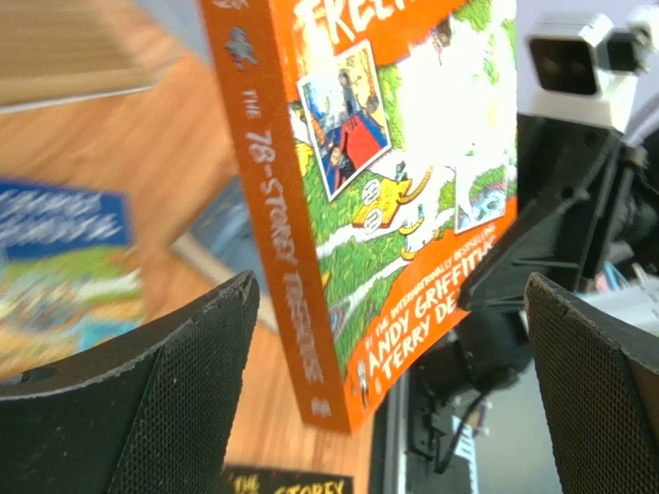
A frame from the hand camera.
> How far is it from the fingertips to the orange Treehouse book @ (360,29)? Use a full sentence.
From the fingertips, the distance to the orange Treehouse book @ (360,29) comes to 7.6 centimetres.
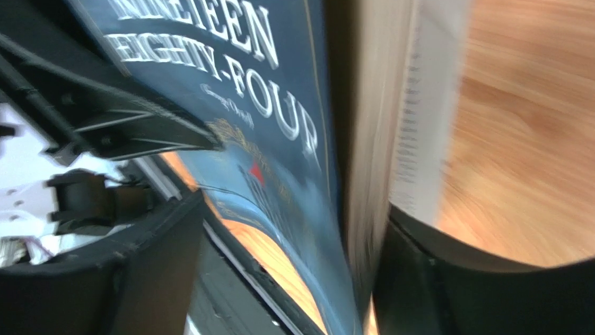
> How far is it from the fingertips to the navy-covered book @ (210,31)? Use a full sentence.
From the fingertips, the distance to the navy-covered book @ (210,31) comes to 7.3 centimetres.
